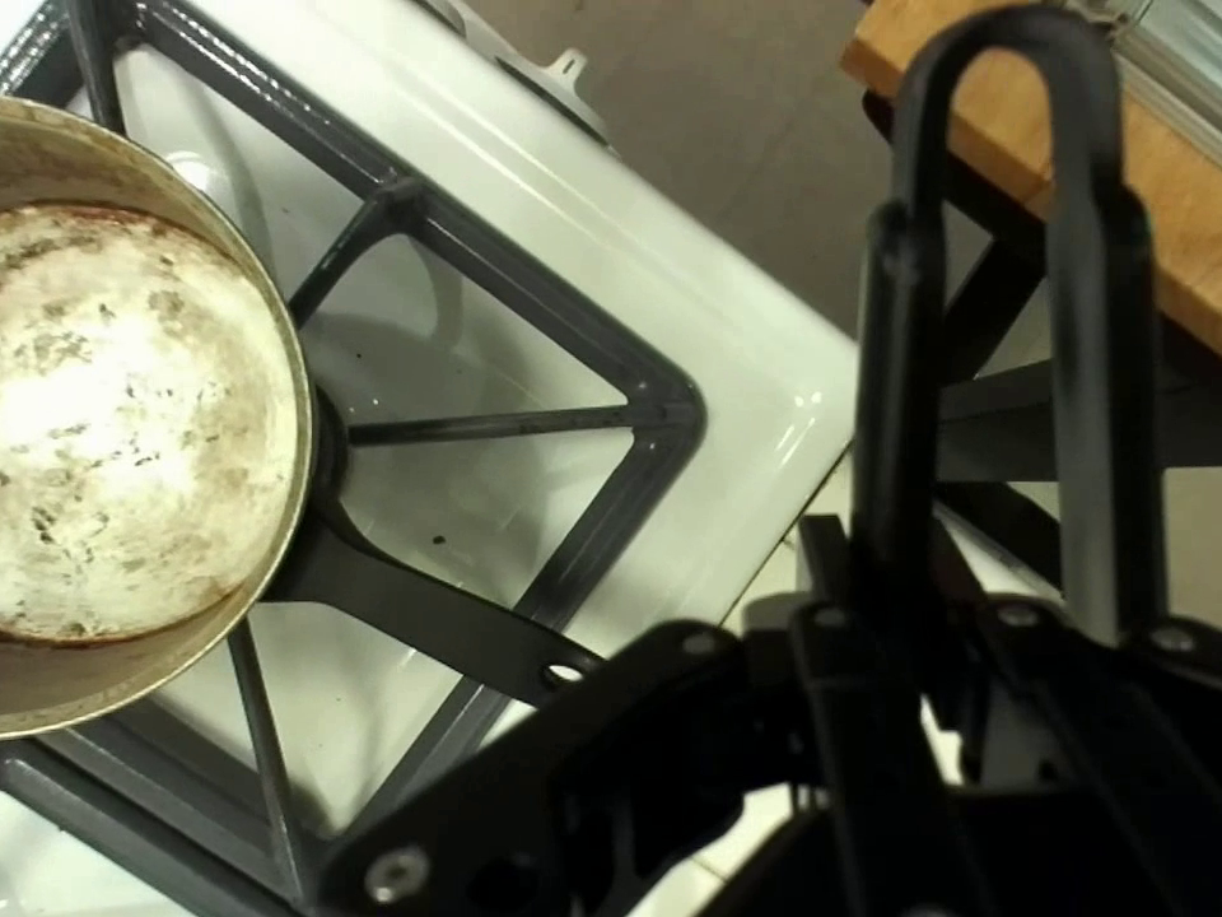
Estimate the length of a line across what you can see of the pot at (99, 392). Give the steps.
Real span ~ 15.4 cm
Opposite edges: (100, 127), (100, 713)
Span in the image = 713 - 127 = 586 px
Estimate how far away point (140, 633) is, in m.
0.293
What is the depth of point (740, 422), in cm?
34.6
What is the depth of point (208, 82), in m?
0.335
